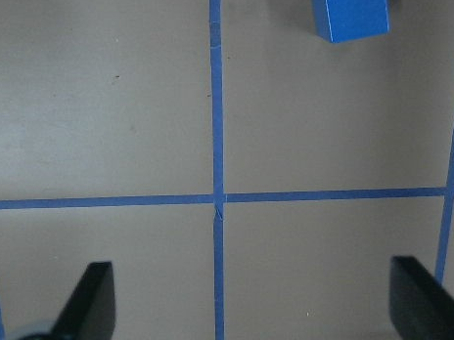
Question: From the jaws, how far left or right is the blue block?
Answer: About 9.7 cm to the right, I think.

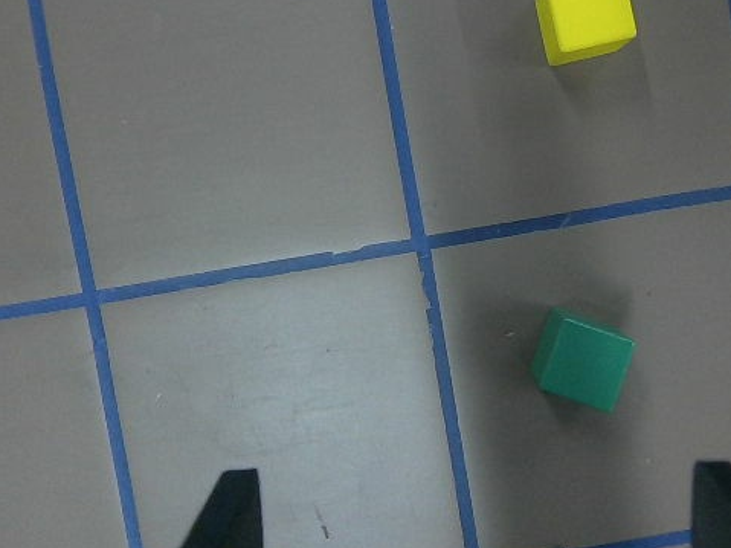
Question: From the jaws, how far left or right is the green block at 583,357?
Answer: About 9.2 cm to the right, I think.

